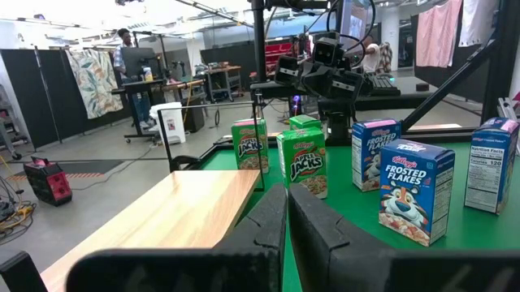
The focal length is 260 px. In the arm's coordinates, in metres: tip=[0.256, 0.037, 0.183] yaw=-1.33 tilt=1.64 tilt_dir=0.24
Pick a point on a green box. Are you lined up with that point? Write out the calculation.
Green box: pixel (301, 142)
Where the gripper would land, going straight down: below the picture
Error right in the picture ≈ 0.043 m
Error up in the picture ≈ 0.319 m
Picture right, in the arm's axes = (cos(yaw), sin(yaw)) = (cos(-1.33), sin(-1.33)) = (0.238, -0.971)
Picture up, in the arm's axes = (-sin(yaw), cos(yaw)) = (0.971, 0.238)
Move = error right × picture right + error up × picture up = 0.043 × (0.238, -0.971) + 0.319 × (0.971, 0.238) = (0.320, 0.034) m
New position = tip + move = (0.256, 0.037) + (0.320, 0.034) = (0.576, 0.071) m
Distance to move = √(0.320² + 0.034²) = 0.322 m
Lined up (within 0.02 m)? 0.322 ≥ 0.02, so no
